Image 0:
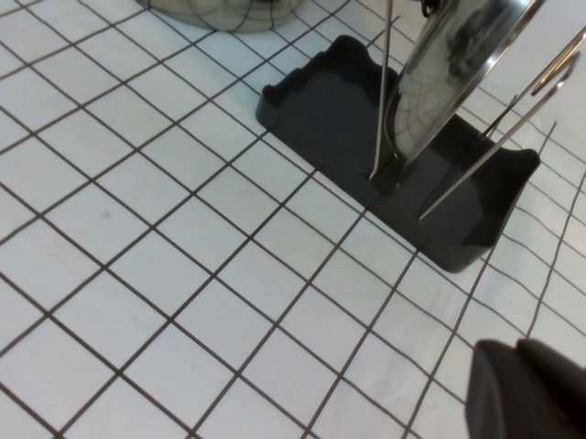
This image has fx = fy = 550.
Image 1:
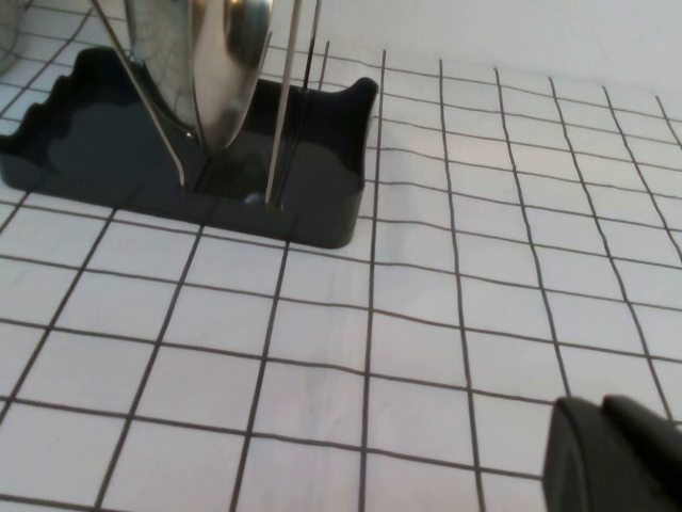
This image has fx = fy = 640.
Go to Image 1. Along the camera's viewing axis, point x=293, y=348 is 30.9 cm out.
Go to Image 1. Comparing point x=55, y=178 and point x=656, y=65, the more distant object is point x=656, y=65.
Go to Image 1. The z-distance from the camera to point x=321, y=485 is 26.1 cm.
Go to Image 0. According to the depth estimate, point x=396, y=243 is 40.8 cm from the camera.
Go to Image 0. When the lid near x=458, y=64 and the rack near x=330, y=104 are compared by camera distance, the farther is the rack.
